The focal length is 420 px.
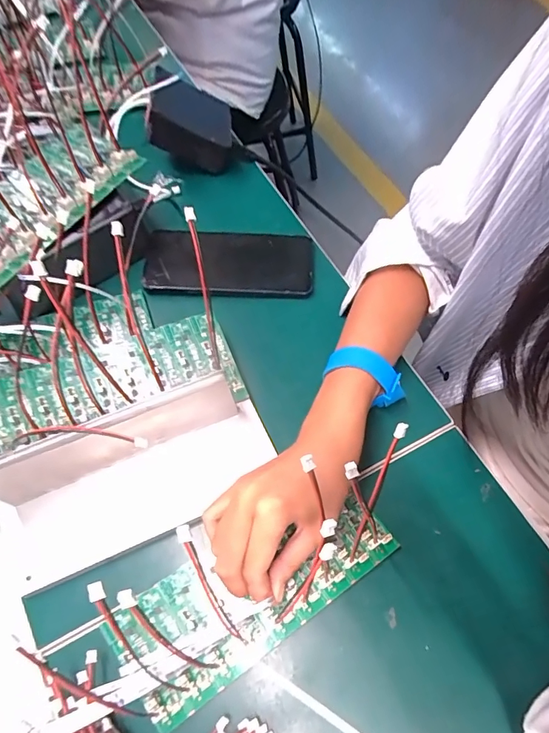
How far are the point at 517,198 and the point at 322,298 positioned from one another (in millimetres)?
184

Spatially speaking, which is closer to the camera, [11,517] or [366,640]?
[366,640]

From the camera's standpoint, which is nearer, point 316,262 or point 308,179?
point 316,262

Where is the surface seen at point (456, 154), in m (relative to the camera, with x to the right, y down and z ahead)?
(0.126, -0.135, 0.312)

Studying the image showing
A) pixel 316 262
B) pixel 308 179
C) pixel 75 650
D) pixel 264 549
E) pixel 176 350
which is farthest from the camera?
pixel 308 179

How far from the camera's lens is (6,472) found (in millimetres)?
288

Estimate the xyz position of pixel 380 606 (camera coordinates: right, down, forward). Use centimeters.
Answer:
(7.5, 17.0, 26.1)

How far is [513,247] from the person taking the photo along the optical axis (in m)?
0.298

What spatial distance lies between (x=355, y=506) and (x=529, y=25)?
254.0cm

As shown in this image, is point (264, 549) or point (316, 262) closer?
point (264, 549)

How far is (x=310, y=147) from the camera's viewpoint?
1.490 metres

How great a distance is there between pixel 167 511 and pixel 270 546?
0.335 feet

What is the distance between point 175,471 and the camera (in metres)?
0.324

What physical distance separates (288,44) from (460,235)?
4.539ft

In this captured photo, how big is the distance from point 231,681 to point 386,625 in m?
0.110

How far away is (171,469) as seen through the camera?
325 mm

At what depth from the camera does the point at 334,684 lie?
0.774 feet

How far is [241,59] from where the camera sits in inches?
36.33

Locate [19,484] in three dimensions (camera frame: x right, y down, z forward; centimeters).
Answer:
(-17.1, 8.6, 30.2)

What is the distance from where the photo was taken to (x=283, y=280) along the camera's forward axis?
0.422 metres

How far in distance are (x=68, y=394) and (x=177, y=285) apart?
14.0 cm

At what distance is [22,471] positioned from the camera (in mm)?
293

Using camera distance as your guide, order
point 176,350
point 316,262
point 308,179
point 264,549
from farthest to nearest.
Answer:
1. point 308,179
2. point 316,262
3. point 176,350
4. point 264,549
